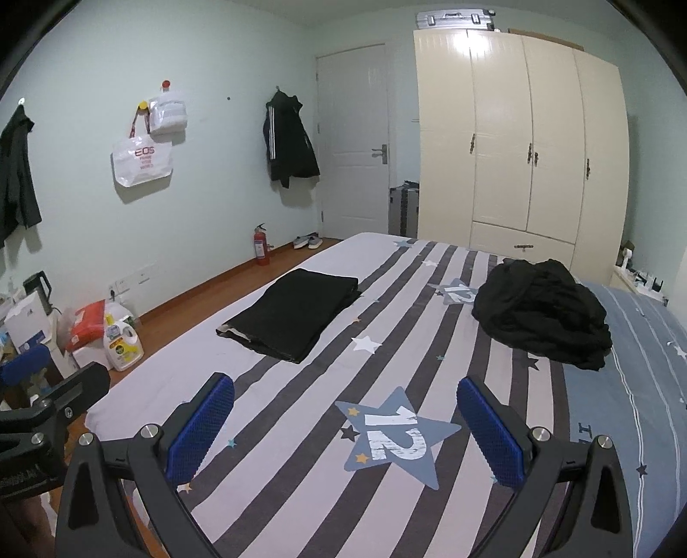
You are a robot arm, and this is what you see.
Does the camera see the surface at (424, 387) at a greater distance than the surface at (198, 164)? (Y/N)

N

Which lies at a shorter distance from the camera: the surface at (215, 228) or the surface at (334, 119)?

That would be the surface at (215, 228).

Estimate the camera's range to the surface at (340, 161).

Approximately 8.8 feet.

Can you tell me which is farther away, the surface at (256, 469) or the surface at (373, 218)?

the surface at (373, 218)

